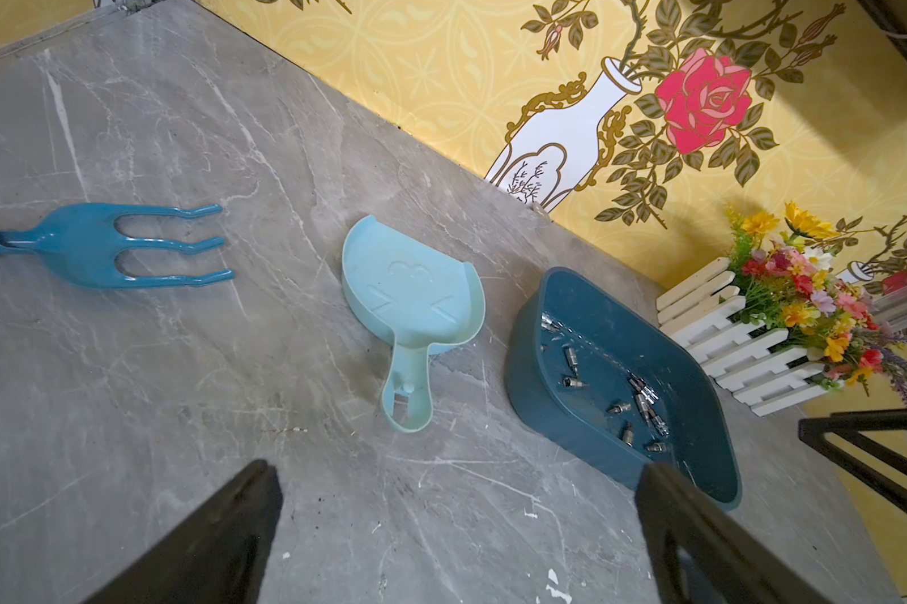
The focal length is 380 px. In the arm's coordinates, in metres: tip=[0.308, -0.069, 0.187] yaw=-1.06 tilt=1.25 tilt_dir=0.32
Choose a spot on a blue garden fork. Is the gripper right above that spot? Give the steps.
Blue garden fork: at (77, 241)
Spot straight below the gripper: (293, 566)
Offset right in the picture ≈ -0.176 m
Offset up in the picture ≈ 0.146 m
Picture right, in the arm's axes = (cos(yaw), sin(yaw)) = (cos(-1.06), sin(-1.06)) = (0.489, -0.872)
Picture up, in the arm's axes = (-sin(yaw), cos(yaw)) = (0.872, 0.489)
Move = offset right × picture right + offset up × picture up = -0.176 × (0.489, -0.872) + 0.146 × (0.872, 0.489) = (0.041, 0.225) m
New position = tip + move = (0.308, -0.069) + (0.041, 0.225) = (0.349, 0.156) m
Distance to move = √(0.041² + 0.225²) = 0.229 m
Lined up (within 0.02 m)? 0.229 ≥ 0.02, so no
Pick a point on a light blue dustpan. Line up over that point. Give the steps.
Light blue dustpan: at (413, 293)
Spot straight below the gripper: (293, 566)
Offset right in the picture ≈ 0.058 m
Offset up in the picture ≈ 0.205 m
Picture right, in the arm's axes = (cos(yaw), sin(yaw)) = (cos(-1.06), sin(-1.06)) = (0.489, -0.872)
Picture up, in the arm's axes = (-sin(yaw), cos(yaw)) = (0.872, 0.489)
Move = offset right × picture right + offset up × picture up = 0.058 × (0.489, -0.872) + 0.205 × (0.872, 0.489) = (0.207, 0.050) m
New position = tip + move = (0.308, -0.069) + (0.207, 0.050) = (0.515, -0.019) m
Distance to move = √(0.207² + 0.050²) = 0.213 m
Lined up already (within 0.02 m)? 0.213 ≥ 0.02, so no
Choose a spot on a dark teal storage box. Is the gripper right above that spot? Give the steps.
Dark teal storage box: at (617, 342)
Spot straight below the gripper: (293, 566)
Offset right in the picture ≈ 0.311 m
Offset up in the picture ≈ 0.214 m
Picture right, in the arm's axes = (cos(yaw), sin(yaw)) = (cos(-1.06), sin(-1.06)) = (0.489, -0.872)
Picture up, in the arm's axes = (-sin(yaw), cos(yaw)) = (0.872, 0.489)
Move = offset right × picture right + offset up × picture up = 0.311 × (0.489, -0.872) + 0.214 × (0.872, 0.489) = (0.339, -0.167) m
New position = tip + move = (0.308, -0.069) + (0.339, -0.167) = (0.647, -0.236) m
Distance to move = √(0.339² + (-0.167)²) = 0.378 m
Lined up (within 0.02 m)? 0.378 ≥ 0.02, so no
